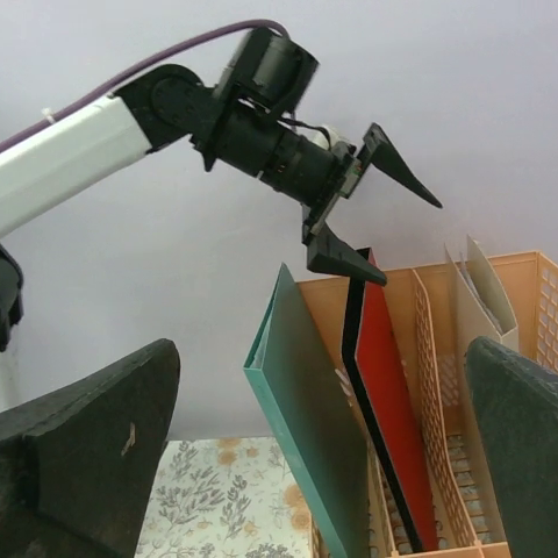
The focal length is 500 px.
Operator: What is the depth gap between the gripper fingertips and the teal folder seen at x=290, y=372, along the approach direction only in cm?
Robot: 16cm.
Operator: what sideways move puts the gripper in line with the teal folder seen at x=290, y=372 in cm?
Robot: Left: 3cm.
